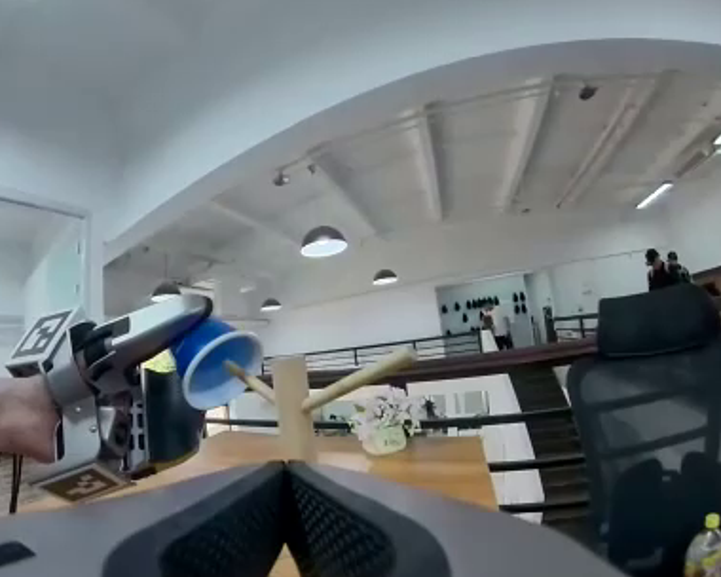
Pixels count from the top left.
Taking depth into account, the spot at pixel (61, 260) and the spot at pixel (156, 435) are 2.79 metres apart.
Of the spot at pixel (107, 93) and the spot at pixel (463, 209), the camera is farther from the spot at pixel (463, 209).
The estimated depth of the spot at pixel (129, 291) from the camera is 4.32 metres.
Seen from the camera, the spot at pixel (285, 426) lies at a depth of 0.15 metres.
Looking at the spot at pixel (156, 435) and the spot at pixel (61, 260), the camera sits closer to the spot at pixel (156, 435).
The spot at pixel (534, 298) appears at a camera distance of 7.16 metres.
